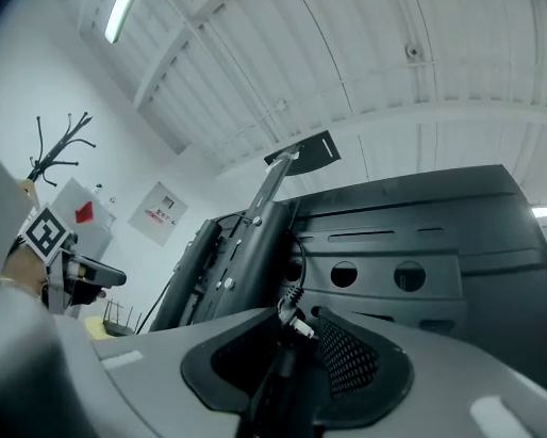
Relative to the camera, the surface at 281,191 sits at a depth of 2.34 m.
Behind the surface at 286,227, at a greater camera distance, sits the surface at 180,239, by 1.62 m.
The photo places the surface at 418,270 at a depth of 0.10 m.
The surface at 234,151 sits 2.04 m from the camera.
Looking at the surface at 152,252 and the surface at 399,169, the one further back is the surface at 152,252.
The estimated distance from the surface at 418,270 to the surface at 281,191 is 2.28 m.
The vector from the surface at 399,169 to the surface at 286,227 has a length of 1.81 m.
